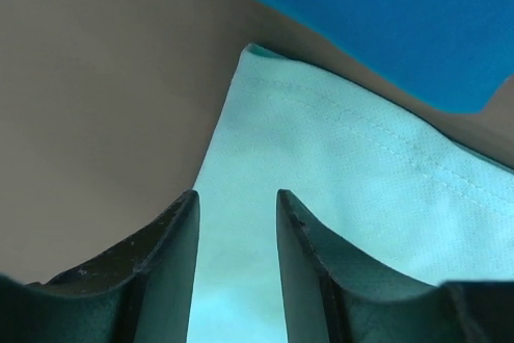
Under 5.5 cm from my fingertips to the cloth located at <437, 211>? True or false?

false

